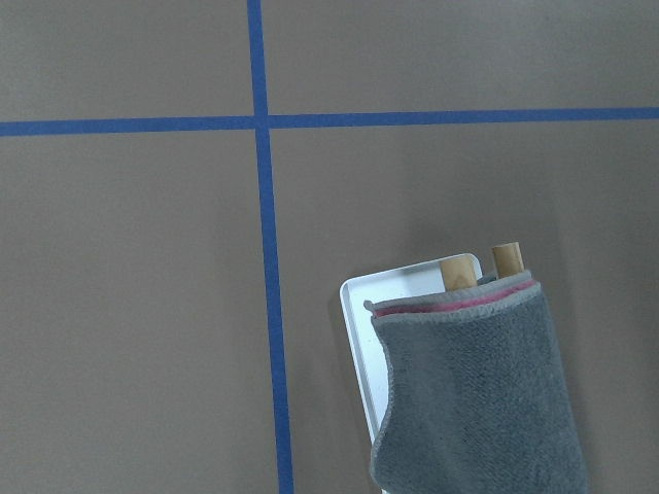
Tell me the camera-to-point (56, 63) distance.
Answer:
332 millimetres
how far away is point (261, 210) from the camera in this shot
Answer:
342 millimetres
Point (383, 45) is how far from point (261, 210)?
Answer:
159 millimetres
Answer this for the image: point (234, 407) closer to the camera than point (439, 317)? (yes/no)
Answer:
No
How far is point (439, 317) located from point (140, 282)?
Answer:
208 millimetres
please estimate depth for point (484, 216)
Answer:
366 millimetres
